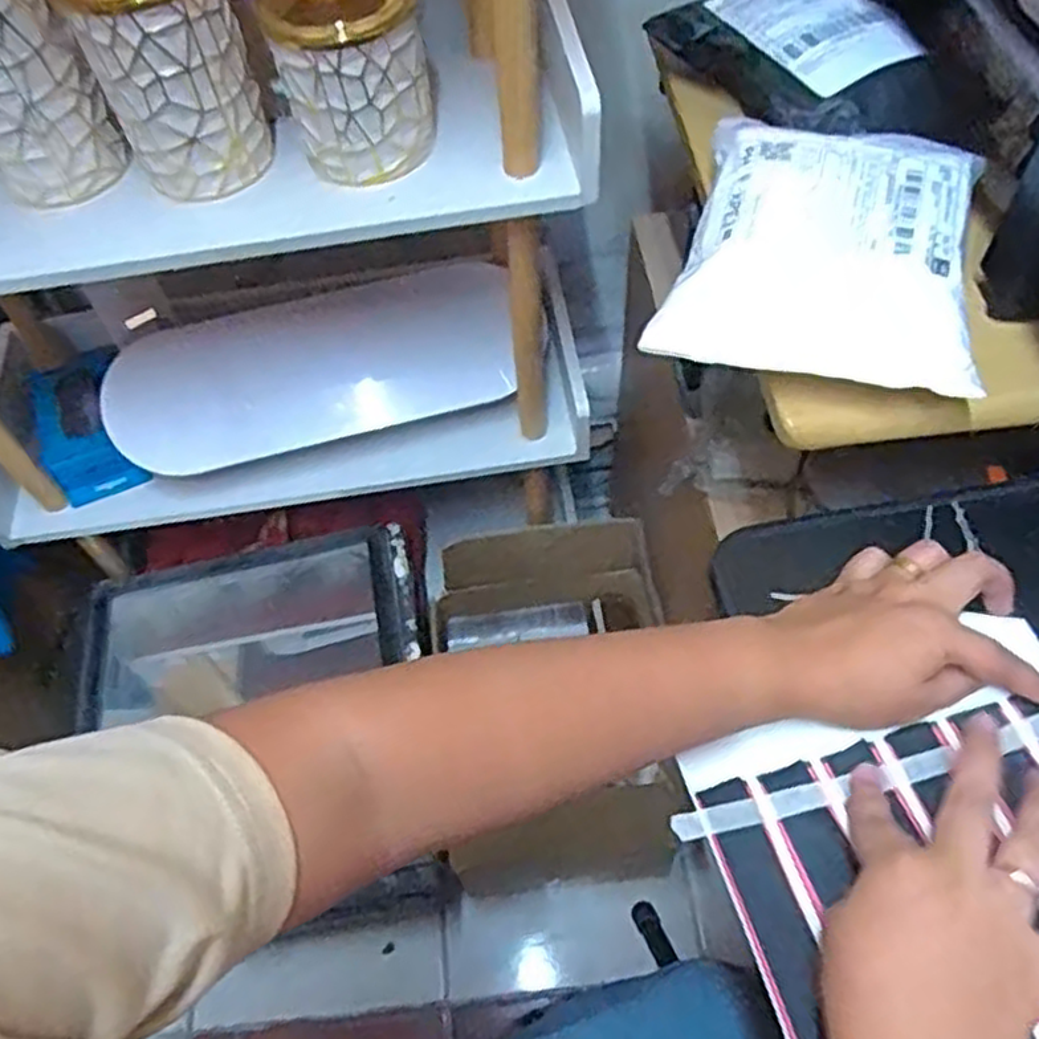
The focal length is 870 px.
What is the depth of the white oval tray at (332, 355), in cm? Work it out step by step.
Edges: (103, 423), (511, 323)
Real size ≈ 40.6 cm
Size in the image = √((511 − 103)² + (423 − 323)²) = 420 px
Distance = focal length × real size ÷ size in the image = 870 × 40.6 ÷ 420 = 84.1 cm
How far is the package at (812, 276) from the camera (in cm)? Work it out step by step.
Edges: (637, 343), (970, 343)
Real size ≈ 19.1 cm
Size in the image = 970 − 637 = 333 px
Distance = focal length × real size ÷ size in the image = 870 × 19.1 ÷ 333 = 49.9 cm
